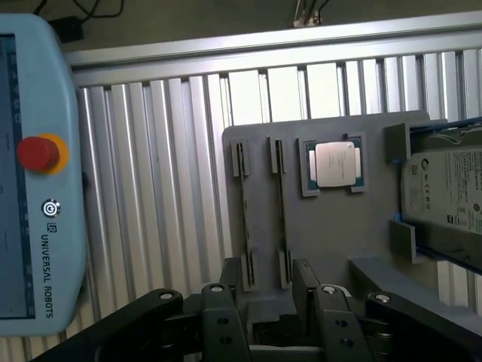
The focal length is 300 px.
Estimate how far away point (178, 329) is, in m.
0.10
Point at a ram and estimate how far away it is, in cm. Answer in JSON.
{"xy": [283, 213], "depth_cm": 29.1}
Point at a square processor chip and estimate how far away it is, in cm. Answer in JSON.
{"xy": [335, 165], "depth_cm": 28.3}
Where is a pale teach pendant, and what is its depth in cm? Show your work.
Position in the image: (45, 227)
Edges: (43, 19), (43, 335)
Span in pixels = 335 - 19 = 316 px
Actual span: about 29.0 cm
Depth = focal length * actual span / span in pixels = 300 * 29.0 / 316 = 27.5 cm
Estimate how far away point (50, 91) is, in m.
0.26
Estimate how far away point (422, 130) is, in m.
0.25
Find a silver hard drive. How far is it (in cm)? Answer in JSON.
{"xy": [448, 192], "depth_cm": 22.6}
